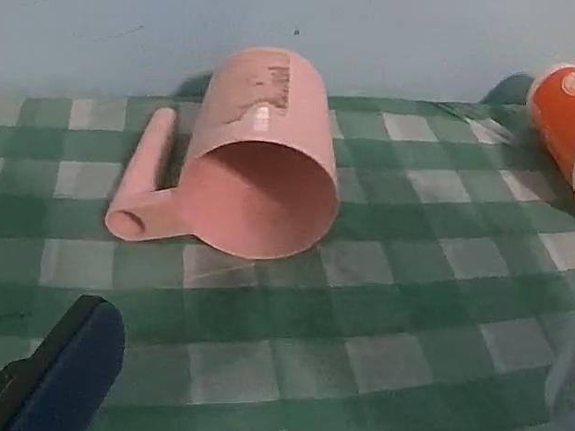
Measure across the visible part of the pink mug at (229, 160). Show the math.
Real span: about 10.6 cm
Opposite edges: (216, 248), (246, 49)
Span in pixels = sqrt((246 - 216)^2 + (248 - 49)^2) = 201 px
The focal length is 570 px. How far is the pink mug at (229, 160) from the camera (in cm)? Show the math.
Depth = focal length * real span / span in pixels = 570 * 10.6 / 201 = 30.1 cm
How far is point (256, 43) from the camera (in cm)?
36.5
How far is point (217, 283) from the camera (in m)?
0.26
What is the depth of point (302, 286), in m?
0.27
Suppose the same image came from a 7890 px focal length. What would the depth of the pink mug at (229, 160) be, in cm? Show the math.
Depth = focal length * real span / span in pixels = 7890 * 10.6 / 201 = 416.1 cm
